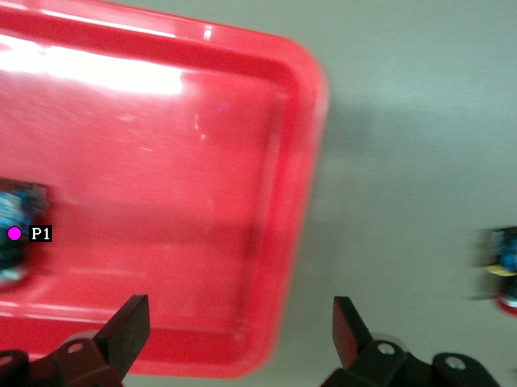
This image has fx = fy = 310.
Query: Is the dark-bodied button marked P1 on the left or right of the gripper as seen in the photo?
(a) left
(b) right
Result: a
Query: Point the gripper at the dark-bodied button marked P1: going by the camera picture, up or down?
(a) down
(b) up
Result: b
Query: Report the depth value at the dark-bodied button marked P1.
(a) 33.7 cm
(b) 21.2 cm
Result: b
